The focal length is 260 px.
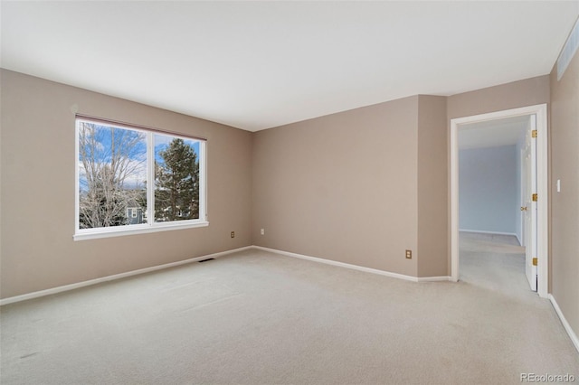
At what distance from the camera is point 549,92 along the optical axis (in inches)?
112

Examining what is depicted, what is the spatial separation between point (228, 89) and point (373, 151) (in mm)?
2224

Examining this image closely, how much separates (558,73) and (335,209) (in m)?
2.94

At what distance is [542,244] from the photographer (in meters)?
2.88

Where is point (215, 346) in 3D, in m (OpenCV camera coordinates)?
(-0.57, 1.19, 1.99)

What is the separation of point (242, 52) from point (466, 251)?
5.42 m

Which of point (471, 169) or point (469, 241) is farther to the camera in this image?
point (471, 169)

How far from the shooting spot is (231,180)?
16.8ft

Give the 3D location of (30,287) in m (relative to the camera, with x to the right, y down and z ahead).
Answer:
(-2.89, 1.07, 2.88)

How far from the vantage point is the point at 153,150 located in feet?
13.3

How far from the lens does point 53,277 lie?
3047 mm

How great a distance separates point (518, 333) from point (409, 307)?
2.76 feet

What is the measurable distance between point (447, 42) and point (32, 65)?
408 cm

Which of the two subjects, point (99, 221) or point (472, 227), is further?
point (472, 227)

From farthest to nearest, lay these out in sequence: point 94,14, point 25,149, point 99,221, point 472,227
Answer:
1. point 472,227
2. point 99,221
3. point 25,149
4. point 94,14

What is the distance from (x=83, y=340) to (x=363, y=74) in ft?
11.8

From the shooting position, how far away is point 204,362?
180cm

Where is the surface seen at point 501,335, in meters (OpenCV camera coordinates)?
(1.74, 1.18, 2.12)

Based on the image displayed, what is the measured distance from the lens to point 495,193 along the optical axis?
7.51 m

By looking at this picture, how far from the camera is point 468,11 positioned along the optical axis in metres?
1.87

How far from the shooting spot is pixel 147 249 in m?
3.86

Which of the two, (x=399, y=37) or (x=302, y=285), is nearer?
(x=399, y=37)

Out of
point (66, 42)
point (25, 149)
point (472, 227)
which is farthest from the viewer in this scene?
point (472, 227)
